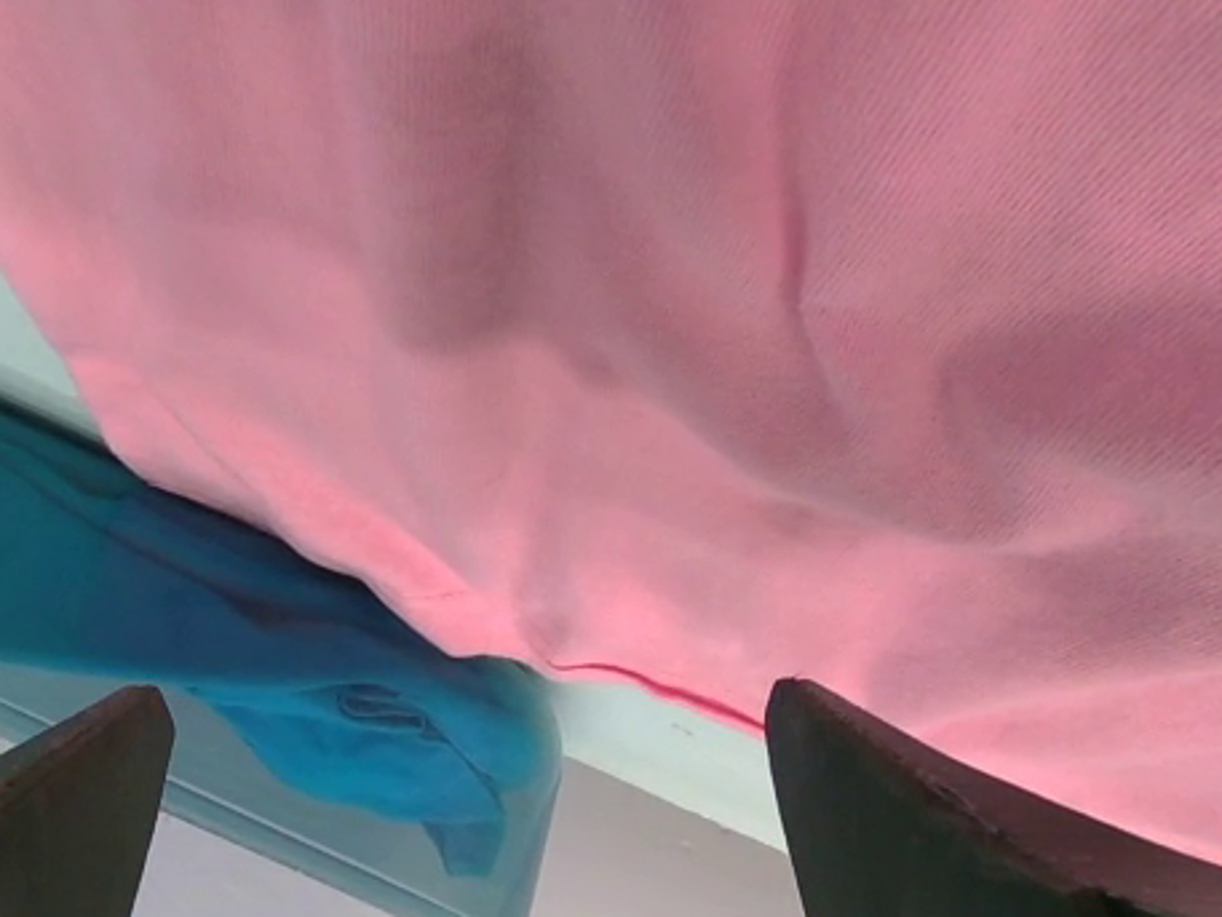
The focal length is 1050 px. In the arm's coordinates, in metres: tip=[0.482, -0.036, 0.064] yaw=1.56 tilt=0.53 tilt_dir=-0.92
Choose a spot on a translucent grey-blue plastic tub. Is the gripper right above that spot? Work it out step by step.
Translucent grey-blue plastic tub: at (12, 715)
Spot straight below the gripper: (574, 459)
Offset right in the image ~ -0.107 m
Offset up in the image ~ -0.096 m
Image right, in the arm's axes = (cos(yaw), sin(yaw)) = (cos(1.56), sin(1.56)) = (0.011, 1.000)
Image up, in the arm's axes = (-sin(yaw), cos(yaw)) = (-1.000, 0.011)
Move = offset right * image right + offset up * image up = -0.107 * (0.011, 1.000) + (-0.096) * (-1.000, 0.011) = (0.095, -0.108) m
New position = tip + move = (0.482, -0.036) + (0.095, -0.108) = (0.577, -0.144) m
Distance to move = sqrt(0.095**2 + (-0.108)**2) = 0.144 m
Lined up (within 0.02 m)? 0.144 >= 0.02, so no
